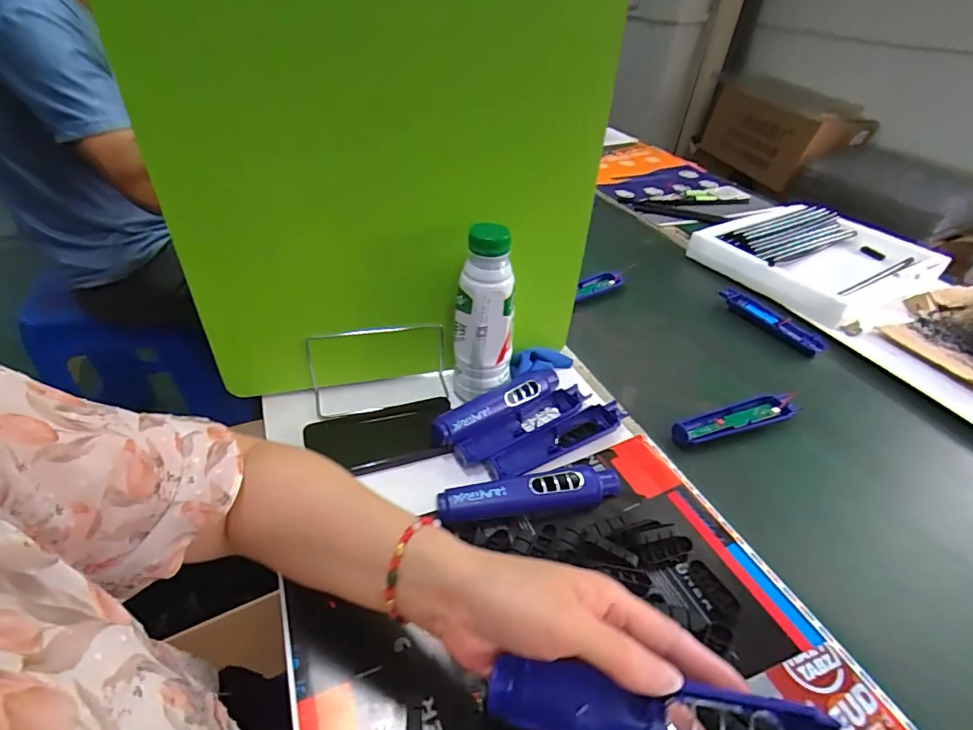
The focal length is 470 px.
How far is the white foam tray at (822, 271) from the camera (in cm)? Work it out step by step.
Edges: (686, 249), (948, 264)
Real size ≈ 49.0 cm
Apparent size = √((948 − 686)² + (264 − 249)²) = 262 px
Distance from the camera = focal length × real size / apparent size = 470 × 49.0 / 262 = 87.9 cm
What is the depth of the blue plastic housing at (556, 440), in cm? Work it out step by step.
Edges: (489, 473), (621, 409)
Real size ≈ 15.5 cm
Apparent size = √((621 − 489)² + (473 − 409)²) = 147 px
Distance from the camera = focal length × real size / apparent size = 470 × 15.5 / 147 = 49.6 cm
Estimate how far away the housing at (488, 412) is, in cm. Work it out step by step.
Edges: (434, 436), (558, 376)
Real size ≈ 15.3 cm
Apparent size = √((558 − 434)² + (436 − 376)²) = 138 px
Distance from the camera = focal length × real size / apparent size = 470 × 15.3 / 138 = 52.1 cm
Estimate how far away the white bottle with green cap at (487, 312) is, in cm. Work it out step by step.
Edges: (487, 223), (481, 394)
Real size ≈ 18.0 cm
Apparent size = √((487 − 481)² + (394 − 223)²) = 171 px
Distance from the camera = focal length × real size / apparent size = 470 × 18.0 / 171 = 49.5 cm
